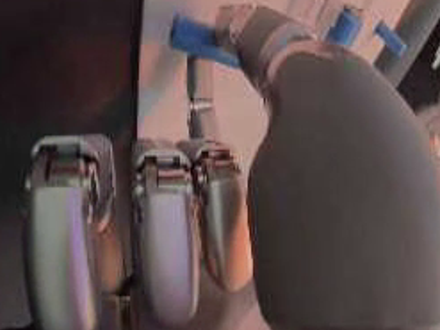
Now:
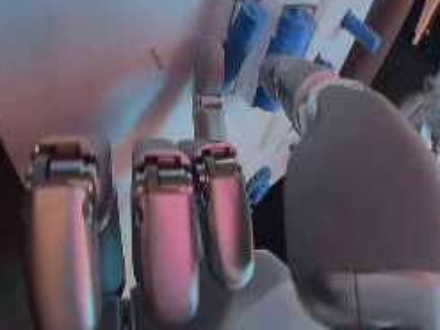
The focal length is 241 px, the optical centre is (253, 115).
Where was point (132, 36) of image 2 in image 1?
[245, 2]
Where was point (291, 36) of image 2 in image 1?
[346, 29]
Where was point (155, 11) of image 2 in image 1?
out of view
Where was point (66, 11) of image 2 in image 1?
out of view
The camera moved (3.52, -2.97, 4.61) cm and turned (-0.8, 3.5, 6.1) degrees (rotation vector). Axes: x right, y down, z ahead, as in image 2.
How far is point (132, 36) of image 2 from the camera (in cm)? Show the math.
Same point in image 1: (245, 2)
Lens distortion: too large to triangulate
Depth by eye ≈ 10.0 cm
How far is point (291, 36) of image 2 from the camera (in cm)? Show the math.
Same point in image 1: (346, 29)
Lens distortion: too large to triangulate
Depth by eye ≈ 14.6 cm
